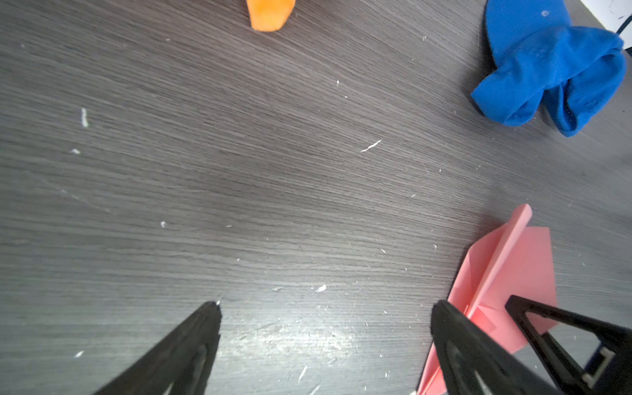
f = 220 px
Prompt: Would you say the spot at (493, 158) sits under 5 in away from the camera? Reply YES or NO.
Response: NO

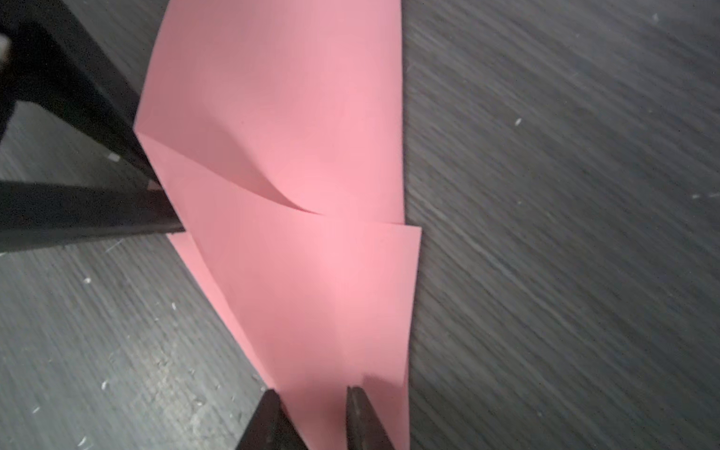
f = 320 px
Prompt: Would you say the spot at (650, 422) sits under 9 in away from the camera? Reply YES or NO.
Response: YES

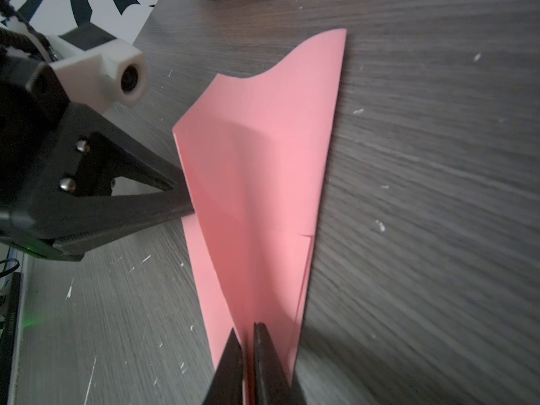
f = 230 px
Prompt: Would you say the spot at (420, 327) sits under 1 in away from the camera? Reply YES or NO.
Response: NO

